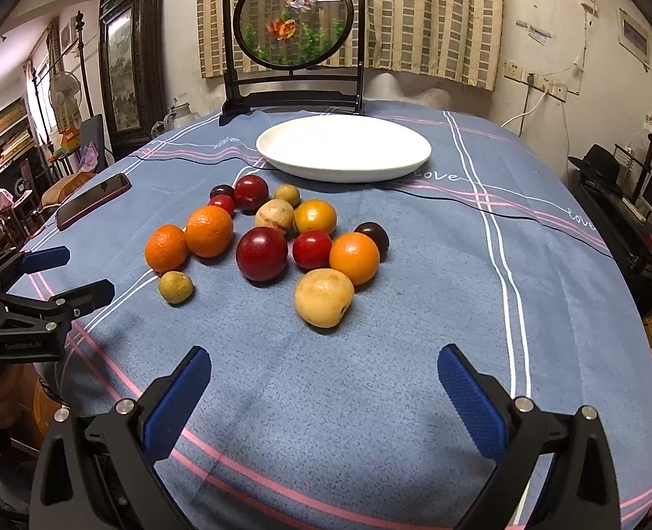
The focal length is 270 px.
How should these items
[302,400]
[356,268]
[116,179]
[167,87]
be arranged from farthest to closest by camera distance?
[167,87]
[116,179]
[356,268]
[302,400]

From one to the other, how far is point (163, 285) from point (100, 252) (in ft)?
0.527

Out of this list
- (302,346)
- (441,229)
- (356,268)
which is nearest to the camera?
(302,346)

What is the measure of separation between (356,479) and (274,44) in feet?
2.516

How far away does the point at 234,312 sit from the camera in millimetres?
186

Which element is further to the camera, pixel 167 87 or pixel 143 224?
pixel 167 87

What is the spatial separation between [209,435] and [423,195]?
308 mm

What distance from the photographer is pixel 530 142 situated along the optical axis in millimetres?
907

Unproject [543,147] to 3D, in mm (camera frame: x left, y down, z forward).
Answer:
(-1032, -564, 894)

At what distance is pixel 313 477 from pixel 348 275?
0.428ft

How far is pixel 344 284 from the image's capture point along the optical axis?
0.556ft

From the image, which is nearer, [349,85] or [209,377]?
[209,377]

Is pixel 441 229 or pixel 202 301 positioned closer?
pixel 202 301

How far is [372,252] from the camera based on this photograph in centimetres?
19.1

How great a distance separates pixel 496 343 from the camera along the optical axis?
0.160m

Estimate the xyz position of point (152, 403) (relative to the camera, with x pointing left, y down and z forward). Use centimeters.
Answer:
(5.2, 4.1, 6.1)

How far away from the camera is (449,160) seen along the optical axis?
375 mm

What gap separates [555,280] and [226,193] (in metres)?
0.355

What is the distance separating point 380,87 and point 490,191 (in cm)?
102.7

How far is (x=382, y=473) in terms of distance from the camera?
10.4cm

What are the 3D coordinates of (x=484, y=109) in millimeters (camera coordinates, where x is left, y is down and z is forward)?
(-713, -705, 927)

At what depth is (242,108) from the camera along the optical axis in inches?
25.01

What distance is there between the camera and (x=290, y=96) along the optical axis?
58.8cm
